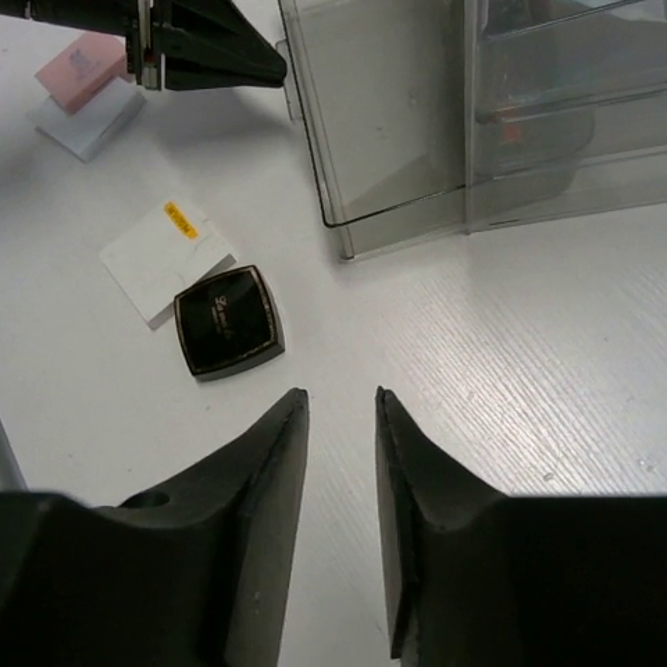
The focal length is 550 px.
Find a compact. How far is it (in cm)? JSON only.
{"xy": [228, 321], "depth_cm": 35.9}
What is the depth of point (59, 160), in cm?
45.5
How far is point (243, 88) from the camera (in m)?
0.445
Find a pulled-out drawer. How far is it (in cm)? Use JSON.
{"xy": [378, 139], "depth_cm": 40.7}
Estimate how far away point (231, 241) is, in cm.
40.1
